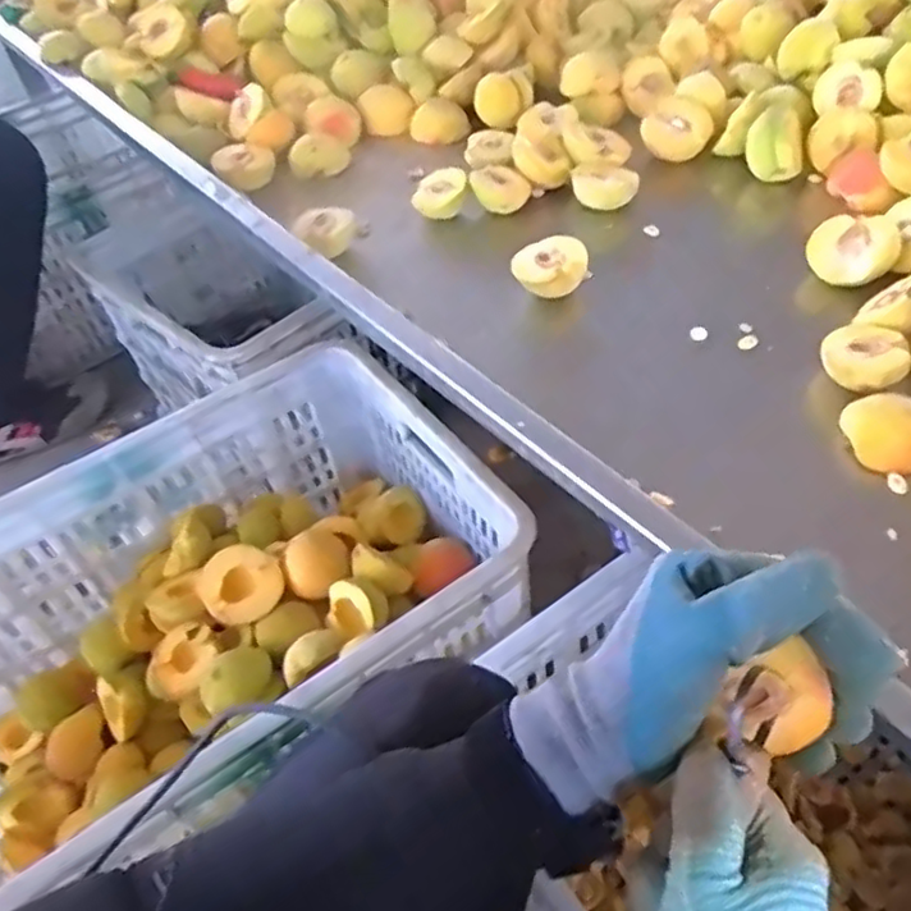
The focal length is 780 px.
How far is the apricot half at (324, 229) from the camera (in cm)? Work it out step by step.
Edge pixels: (301, 213), (349, 247)
True span: about 5.4 cm
Span in pixels = sqrt((349 - 301)^2 + (247 - 213)^2) = 59 px
Distance = focal length * true span / span in pixels = 780 * 5.4 / 59 = 71.4 cm
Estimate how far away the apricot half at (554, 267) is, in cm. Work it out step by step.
Edge pixels: (510, 267), (588, 267)
True span: about 6.4 cm
Span in pixels = 588 - 510 = 78 px
Distance = focal length * true span / span in pixels = 780 * 6.4 / 78 = 64.0 cm
